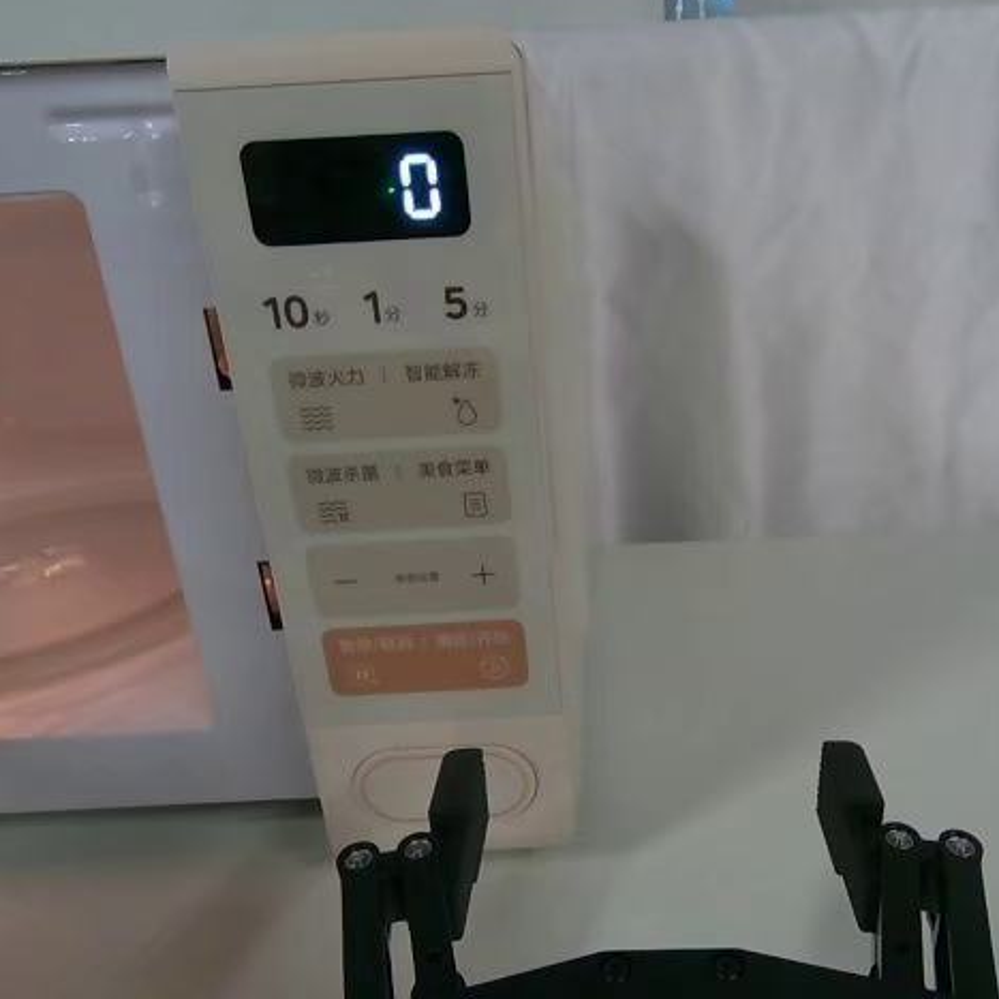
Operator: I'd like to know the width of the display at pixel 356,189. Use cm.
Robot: 2.4 centimetres
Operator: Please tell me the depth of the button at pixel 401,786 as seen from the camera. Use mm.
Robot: 264 millimetres
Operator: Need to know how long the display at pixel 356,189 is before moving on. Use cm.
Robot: 5.3 centimetres
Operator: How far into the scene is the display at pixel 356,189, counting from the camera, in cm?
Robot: 20.0 centimetres
